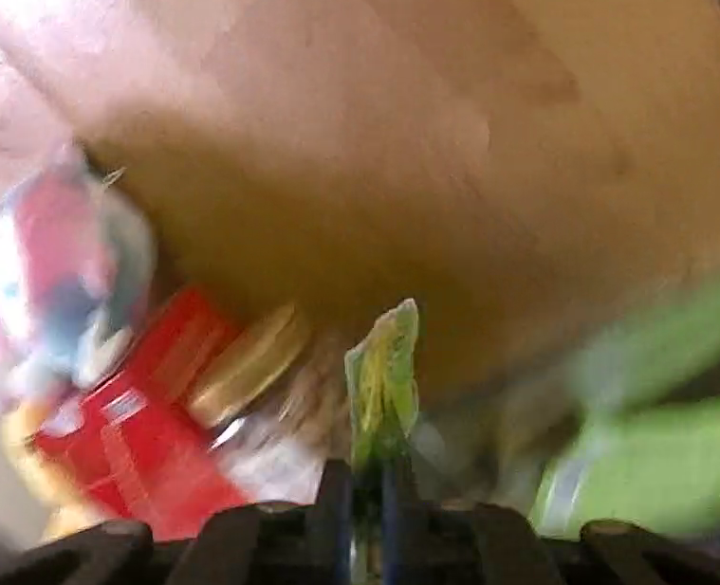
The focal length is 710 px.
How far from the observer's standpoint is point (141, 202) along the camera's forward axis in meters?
0.540

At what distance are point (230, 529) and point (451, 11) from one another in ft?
1.099

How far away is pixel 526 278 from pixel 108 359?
0.938 feet

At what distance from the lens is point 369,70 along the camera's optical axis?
0.402 meters

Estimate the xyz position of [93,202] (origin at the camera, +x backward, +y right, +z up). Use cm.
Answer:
(-49.2, -19.6, 6.7)

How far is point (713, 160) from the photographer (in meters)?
0.354

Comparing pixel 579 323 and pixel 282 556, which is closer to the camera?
pixel 282 556

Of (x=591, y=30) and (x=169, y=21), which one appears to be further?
(x=169, y=21)

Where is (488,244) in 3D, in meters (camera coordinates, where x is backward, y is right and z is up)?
(-0.449, 0.082, 0.031)

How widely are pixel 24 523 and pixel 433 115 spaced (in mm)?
752

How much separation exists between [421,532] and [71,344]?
1.447 feet

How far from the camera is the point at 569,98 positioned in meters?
0.367

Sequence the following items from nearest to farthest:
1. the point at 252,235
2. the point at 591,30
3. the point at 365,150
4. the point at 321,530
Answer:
the point at 321,530 < the point at 591,30 < the point at 365,150 < the point at 252,235

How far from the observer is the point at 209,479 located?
48.9cm

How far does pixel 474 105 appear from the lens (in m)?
0.393

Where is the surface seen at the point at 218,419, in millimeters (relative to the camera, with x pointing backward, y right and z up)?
(-430, -88, -79)

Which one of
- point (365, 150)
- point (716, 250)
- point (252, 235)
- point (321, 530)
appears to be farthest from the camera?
point (252, 235)

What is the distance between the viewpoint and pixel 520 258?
44.6 centimetres

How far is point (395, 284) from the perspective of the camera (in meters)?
0.498

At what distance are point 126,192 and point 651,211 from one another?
0.388 meters

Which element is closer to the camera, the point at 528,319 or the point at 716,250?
the point at 716,250

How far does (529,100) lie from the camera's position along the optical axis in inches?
14.88

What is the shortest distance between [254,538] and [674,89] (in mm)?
341
